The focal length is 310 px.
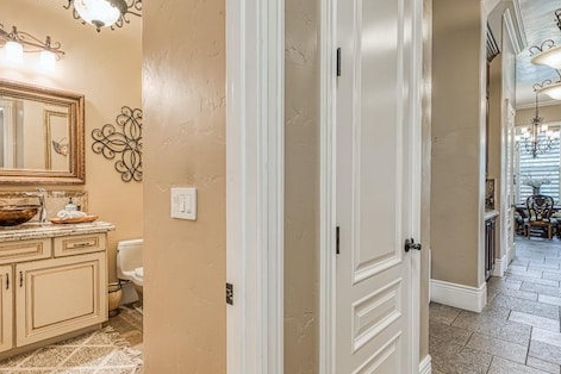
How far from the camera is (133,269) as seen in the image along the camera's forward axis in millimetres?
2964

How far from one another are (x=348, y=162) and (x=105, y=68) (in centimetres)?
297

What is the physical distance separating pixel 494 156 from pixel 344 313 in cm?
405

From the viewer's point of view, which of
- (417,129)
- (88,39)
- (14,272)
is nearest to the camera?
(417,129)

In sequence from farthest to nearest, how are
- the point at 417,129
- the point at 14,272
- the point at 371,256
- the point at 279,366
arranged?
the point at 14,272, the point at 417,129, the point at 371,256, the point at 279,366

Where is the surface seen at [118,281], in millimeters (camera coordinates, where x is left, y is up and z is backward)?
(1649, -962, -2929)

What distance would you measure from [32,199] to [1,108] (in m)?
0.79

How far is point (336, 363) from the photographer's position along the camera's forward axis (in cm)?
110

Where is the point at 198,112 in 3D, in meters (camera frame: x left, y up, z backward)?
(0.30, 0.27, -1.11)

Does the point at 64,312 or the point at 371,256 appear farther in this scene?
the point at 64,312

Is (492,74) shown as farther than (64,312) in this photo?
Yes

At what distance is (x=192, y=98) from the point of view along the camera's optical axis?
113 centimetres

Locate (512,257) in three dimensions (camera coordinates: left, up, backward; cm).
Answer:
(-367, -116, -542)

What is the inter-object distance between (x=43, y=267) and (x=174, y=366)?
163cm

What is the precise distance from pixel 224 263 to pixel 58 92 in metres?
2.73

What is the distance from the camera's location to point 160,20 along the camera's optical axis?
130 cm

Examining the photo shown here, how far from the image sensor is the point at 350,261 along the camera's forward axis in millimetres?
1165

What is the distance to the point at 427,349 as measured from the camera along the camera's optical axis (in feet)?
6.22

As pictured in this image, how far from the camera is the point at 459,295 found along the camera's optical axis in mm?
3309

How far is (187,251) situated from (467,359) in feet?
7.43

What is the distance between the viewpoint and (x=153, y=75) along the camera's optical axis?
4.45 feet

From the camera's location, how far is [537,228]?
827 centimetres

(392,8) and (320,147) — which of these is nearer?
(320,147)
